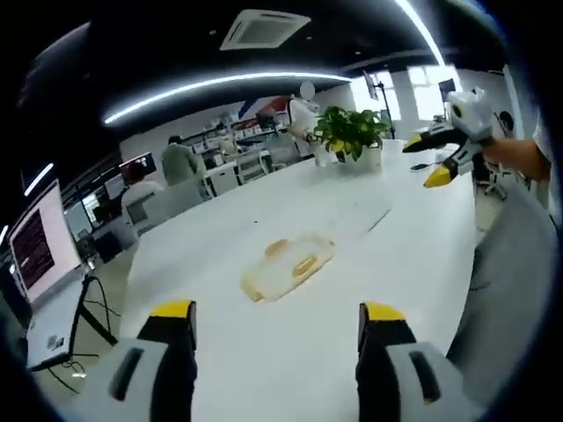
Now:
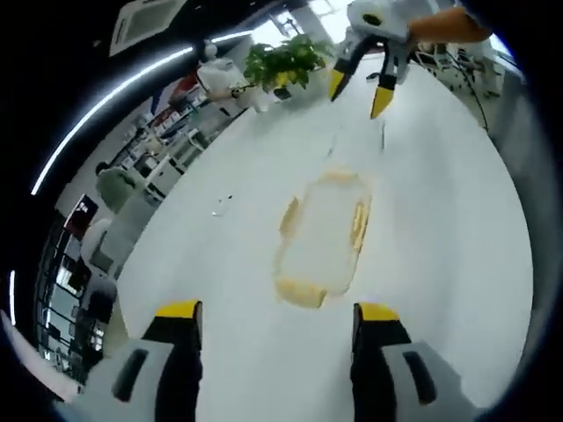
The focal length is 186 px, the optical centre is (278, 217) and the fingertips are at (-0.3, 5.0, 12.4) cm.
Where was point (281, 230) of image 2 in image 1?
[266, 252]
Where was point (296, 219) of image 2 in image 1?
[281, 250]
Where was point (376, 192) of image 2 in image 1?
[336, 258]
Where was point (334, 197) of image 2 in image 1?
[310, 249]
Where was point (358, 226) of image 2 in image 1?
[304, 268]
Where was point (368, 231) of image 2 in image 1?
[313, 276]
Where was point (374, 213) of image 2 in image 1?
[324, 268]
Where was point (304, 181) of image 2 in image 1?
[300, 231]
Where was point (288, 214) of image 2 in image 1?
[276, 244]
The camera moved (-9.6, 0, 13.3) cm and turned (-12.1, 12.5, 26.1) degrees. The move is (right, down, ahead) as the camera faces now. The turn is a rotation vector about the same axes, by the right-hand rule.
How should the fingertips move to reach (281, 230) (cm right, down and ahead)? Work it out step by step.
In image 1: (266, 252)
Lens distortion: small
Without the rotation = (266, 252) rotated by (12.1, -12.5, -26.1) degrees = (234, 225)
Parallax in x = 234 - 281 = -47 px
Pixels from centre = 234 - 278 = -44 px
Depth = (focal length * move right - pixels from centre * move ahead) / parallax = (186 * (-9.6) - (-44) * 13.3) / (-47) = (-1785.6 - (-585.2)) / (-47) = -1200.4 / (-47) = 25.5 cm
Right of the camera = (x - centre x) * depth / focal length = (281 - 278) * 25.5 / 186 = 0.4 cm
Down from the camera = (y - centre y) * depth / focal length = (230 - 217) * 25.5 / 186 = 1.8 cm
From the fingertips = (right, down, depth) - fingertips = (0.4, 1.8, 25.5) - (-0.3, 5.0, 12.4) = (0.7, -3.2, 13.1) cm
Between the fingers? no
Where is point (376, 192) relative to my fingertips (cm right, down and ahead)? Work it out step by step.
In image 1: (336, 258)
Lens distortion: too large to triangulate
Estimated depth: about 23.8 cm
Right of the camera: about 14.1 cm
Down from the camera: about -3.6 cm
From the fingertips = (right, down, depth) - fingertips = (14.1, -3.6, 23.8) - (-0.3, 5.0, 12.4) = (14.4, -8.6, 11.4) cm
Between the fingers? no
